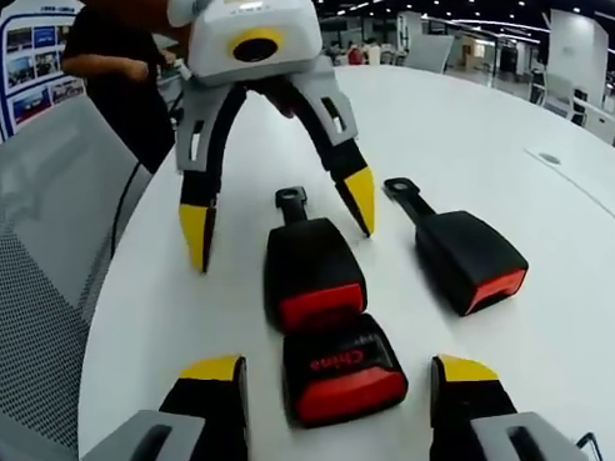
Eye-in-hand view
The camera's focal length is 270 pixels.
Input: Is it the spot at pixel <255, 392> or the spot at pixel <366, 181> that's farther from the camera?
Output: the spot at pixel <366, 181>
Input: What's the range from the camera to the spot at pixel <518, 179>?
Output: approximately 24.6 cm
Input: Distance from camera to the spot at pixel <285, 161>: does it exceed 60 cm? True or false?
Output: false
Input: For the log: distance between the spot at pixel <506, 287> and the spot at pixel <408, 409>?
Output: approximately 9.4 cm
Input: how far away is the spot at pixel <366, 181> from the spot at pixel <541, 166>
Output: approximately 32.0 cm
